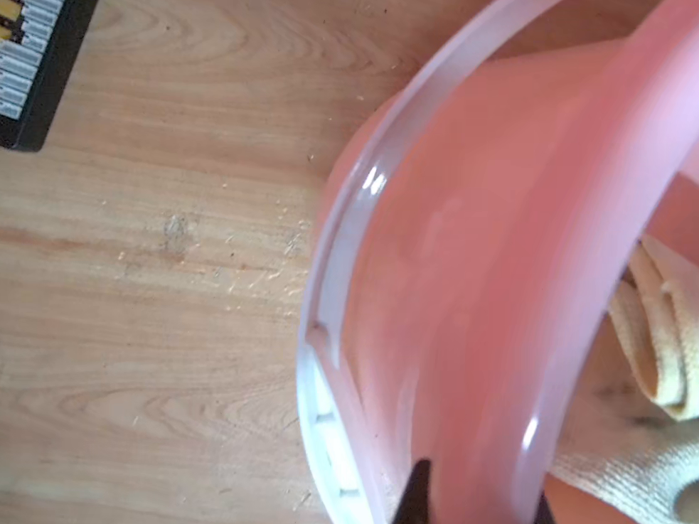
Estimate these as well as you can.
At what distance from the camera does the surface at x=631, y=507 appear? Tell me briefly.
About 0.153 m from the camera.
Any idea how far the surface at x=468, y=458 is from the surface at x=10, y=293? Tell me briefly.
Estimated: 0.326 m.
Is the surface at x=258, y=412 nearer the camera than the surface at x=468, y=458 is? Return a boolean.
false
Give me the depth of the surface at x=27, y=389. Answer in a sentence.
I'd estimate 0.329 m.
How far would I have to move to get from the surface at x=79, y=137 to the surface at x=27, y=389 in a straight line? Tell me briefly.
About 0.135 m.
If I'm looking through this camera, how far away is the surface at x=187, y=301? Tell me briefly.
0.318 m, roughly.
